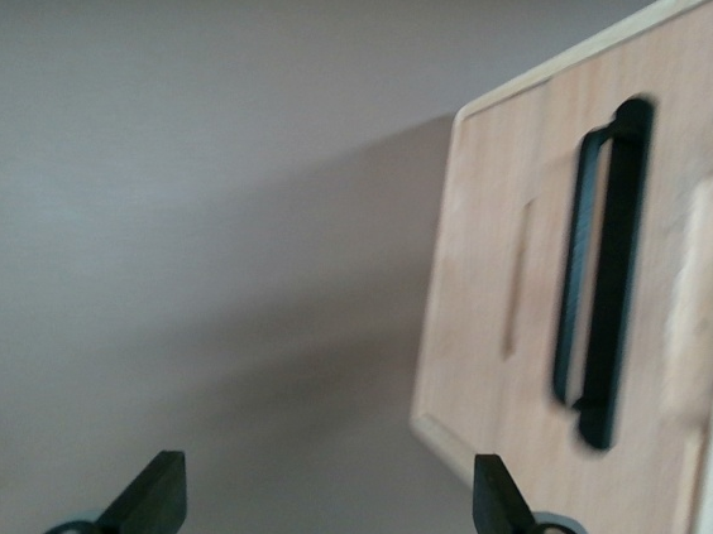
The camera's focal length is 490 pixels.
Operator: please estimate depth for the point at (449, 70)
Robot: 52.2 cm
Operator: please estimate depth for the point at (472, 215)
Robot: 45.2 cm
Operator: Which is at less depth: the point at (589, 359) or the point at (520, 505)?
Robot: the point at (520, 505)
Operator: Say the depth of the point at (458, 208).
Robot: 48.2 cm
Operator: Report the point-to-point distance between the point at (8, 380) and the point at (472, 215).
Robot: 43.1 cm
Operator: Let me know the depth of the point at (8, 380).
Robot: 41.8 cm
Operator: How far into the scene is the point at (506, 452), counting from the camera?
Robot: 34.9 cm
